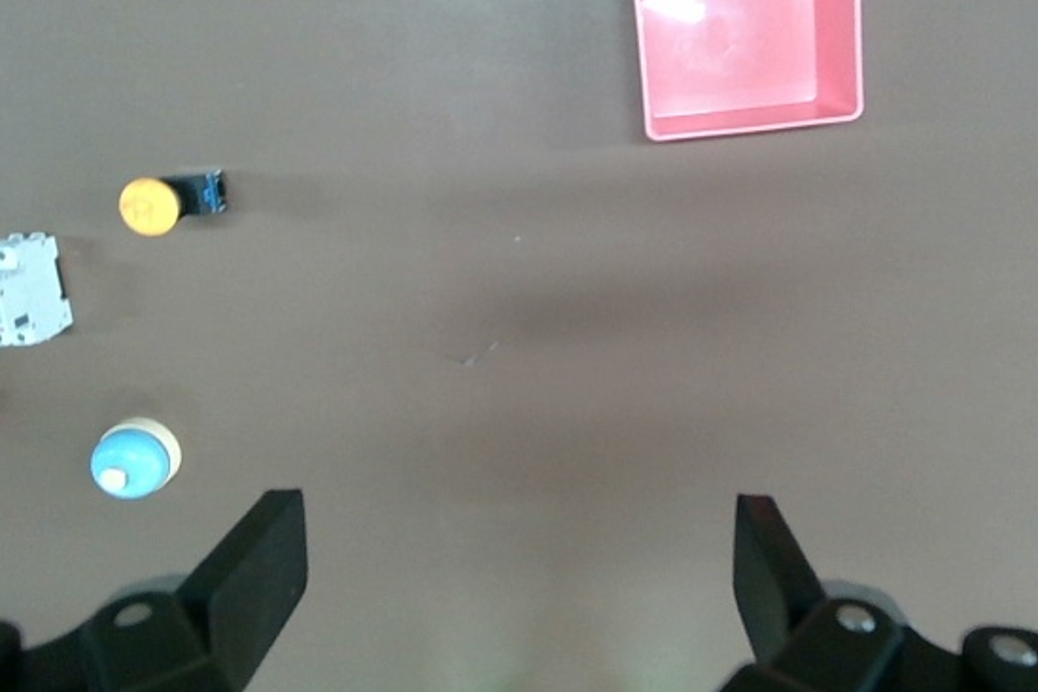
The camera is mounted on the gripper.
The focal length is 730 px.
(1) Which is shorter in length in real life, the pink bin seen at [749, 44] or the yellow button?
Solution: The yellow button
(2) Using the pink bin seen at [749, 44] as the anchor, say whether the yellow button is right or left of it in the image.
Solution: Left
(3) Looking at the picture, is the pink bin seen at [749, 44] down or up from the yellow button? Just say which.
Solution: Up
